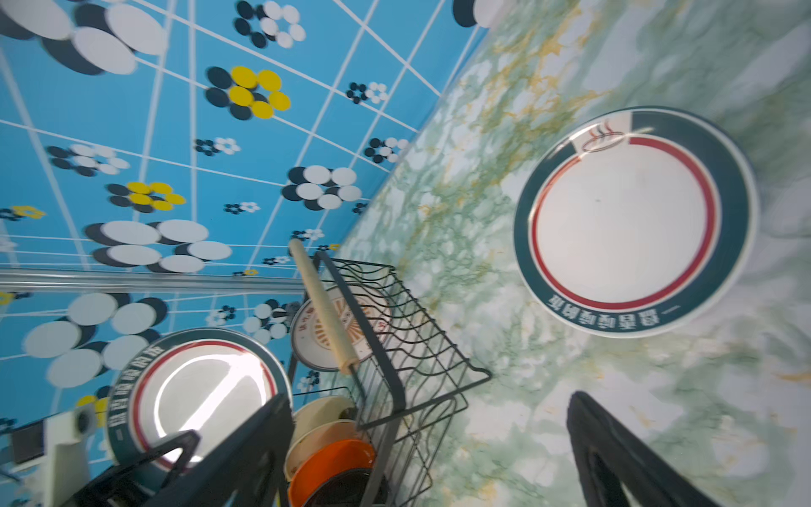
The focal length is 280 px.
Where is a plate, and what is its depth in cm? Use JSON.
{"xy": [635, 229], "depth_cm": 24.8}
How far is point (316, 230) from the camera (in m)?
0.796
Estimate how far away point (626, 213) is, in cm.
25.3
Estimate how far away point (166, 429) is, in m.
0.316
